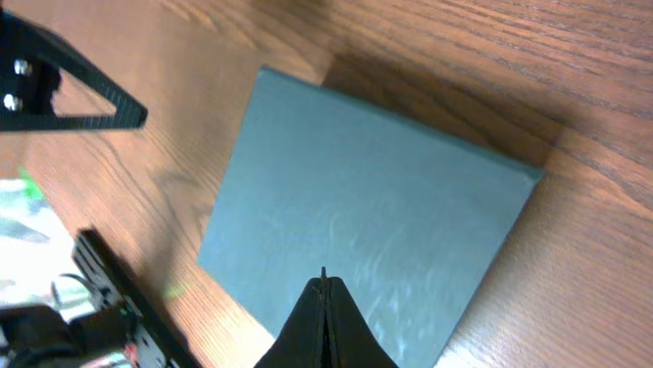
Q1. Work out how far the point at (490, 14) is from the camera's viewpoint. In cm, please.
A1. 24.1

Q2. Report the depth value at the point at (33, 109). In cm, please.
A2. 19.8

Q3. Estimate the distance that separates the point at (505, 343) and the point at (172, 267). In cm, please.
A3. 39.6

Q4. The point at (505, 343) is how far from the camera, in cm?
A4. 23.7

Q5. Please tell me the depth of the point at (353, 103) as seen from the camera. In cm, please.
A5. 21.1

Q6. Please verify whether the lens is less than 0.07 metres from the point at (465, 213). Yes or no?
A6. no

